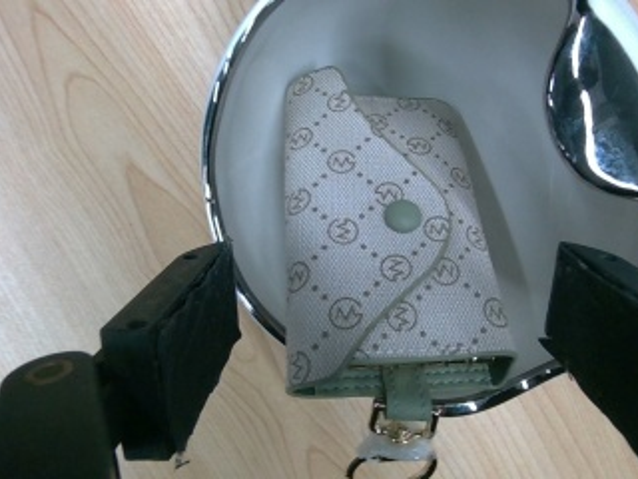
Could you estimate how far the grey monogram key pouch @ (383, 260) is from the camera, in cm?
11.6 centimeters
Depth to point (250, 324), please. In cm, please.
20.1 centimeters
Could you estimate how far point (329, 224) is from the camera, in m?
0.122 meters
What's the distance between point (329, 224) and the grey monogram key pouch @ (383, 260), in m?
0.018 meters
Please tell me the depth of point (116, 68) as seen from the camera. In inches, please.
7.3 inches
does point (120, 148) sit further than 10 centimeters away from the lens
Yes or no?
yes
